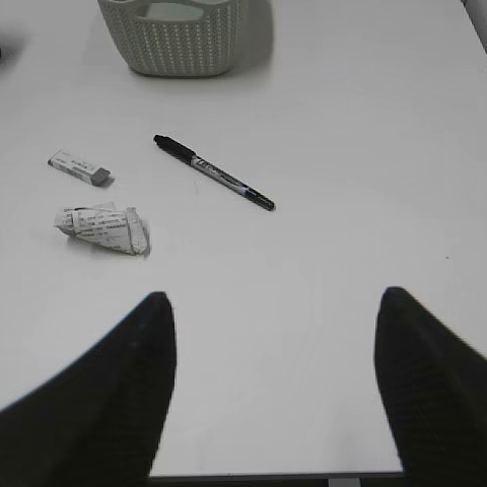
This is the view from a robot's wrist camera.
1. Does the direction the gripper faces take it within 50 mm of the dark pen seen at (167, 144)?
No.
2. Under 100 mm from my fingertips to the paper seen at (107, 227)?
No.
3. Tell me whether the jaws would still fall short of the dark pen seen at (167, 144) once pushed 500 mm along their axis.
No.
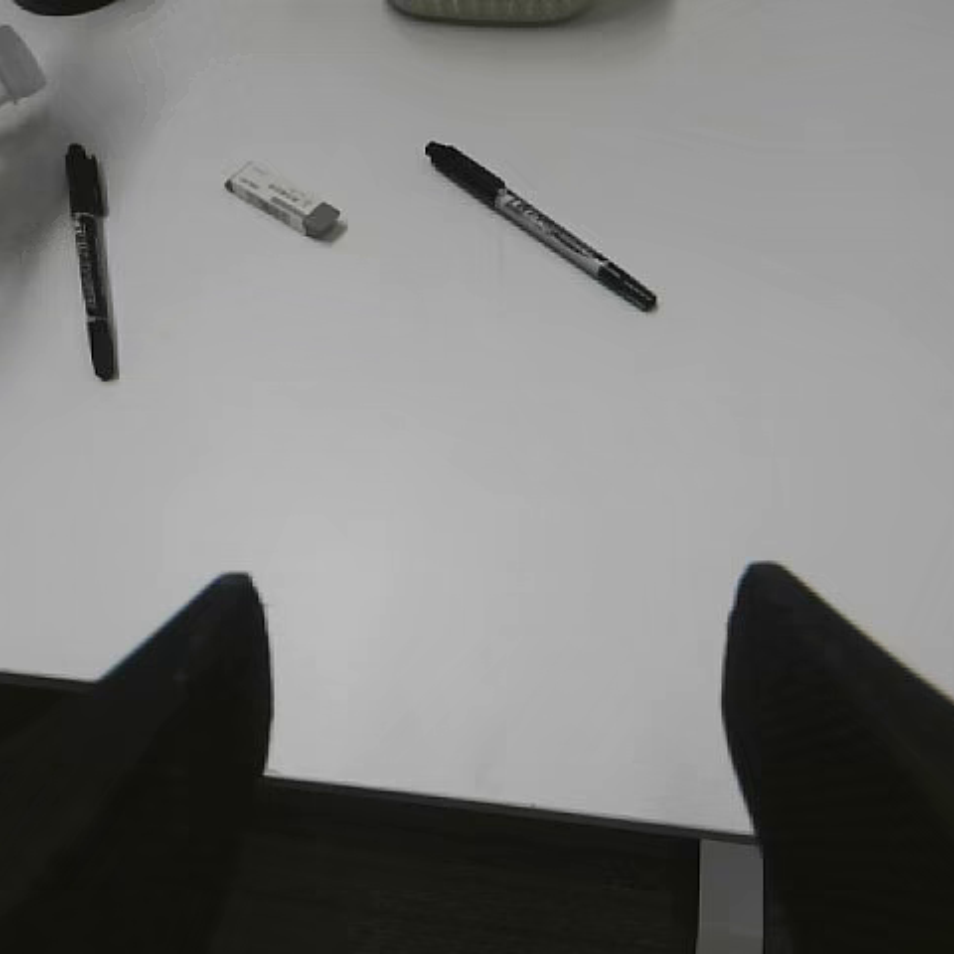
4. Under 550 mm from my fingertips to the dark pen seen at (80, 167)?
Yes.
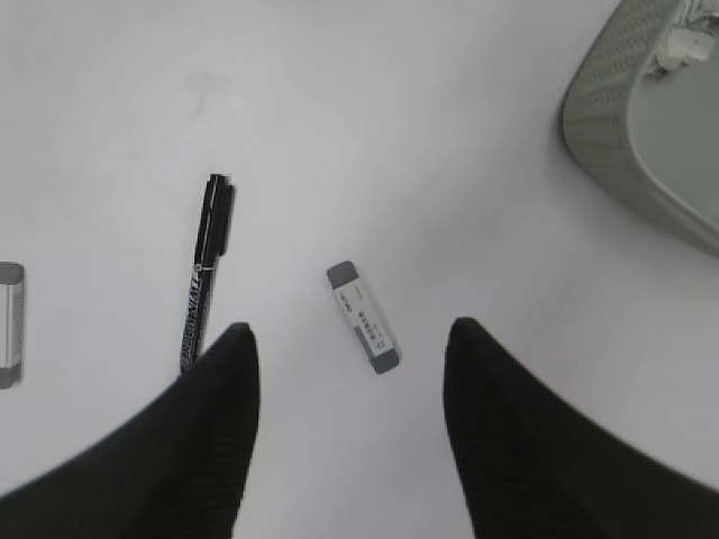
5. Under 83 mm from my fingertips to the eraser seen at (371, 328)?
No.
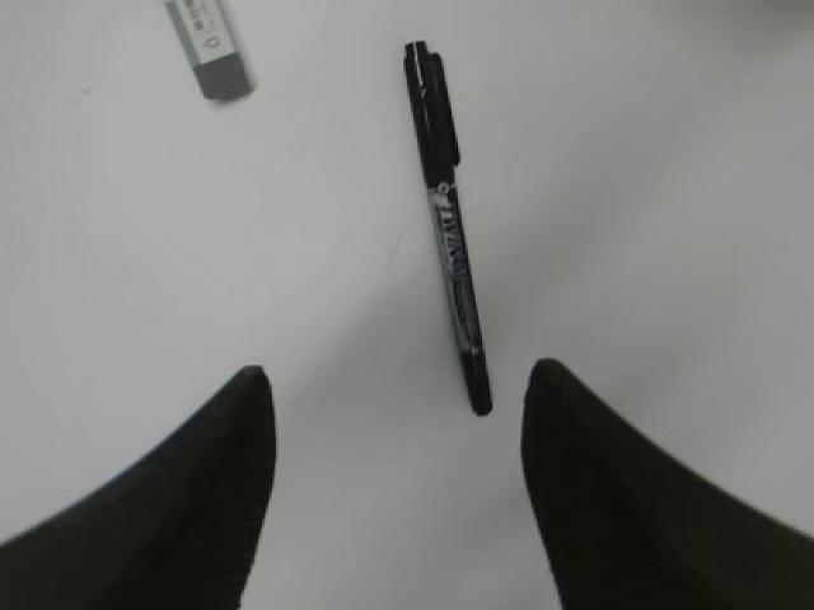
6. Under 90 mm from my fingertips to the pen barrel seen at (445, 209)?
No.
